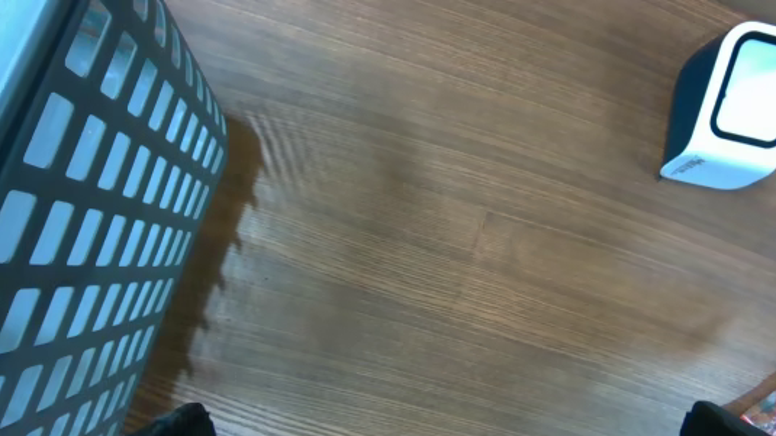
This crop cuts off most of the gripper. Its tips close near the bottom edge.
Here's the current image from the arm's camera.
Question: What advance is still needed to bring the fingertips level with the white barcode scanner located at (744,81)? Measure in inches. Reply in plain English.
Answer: The axial distance from the jaws to the white barcode scanner located at (744,81) is 13.4 inches.

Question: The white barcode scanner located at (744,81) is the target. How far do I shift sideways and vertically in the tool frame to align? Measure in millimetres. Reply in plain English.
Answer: In the gripper's frame, pointing the fingers straight at the white barcode scanner located at (744,81) calls for a shift of 241 millimetres right and 37 millimetres up.

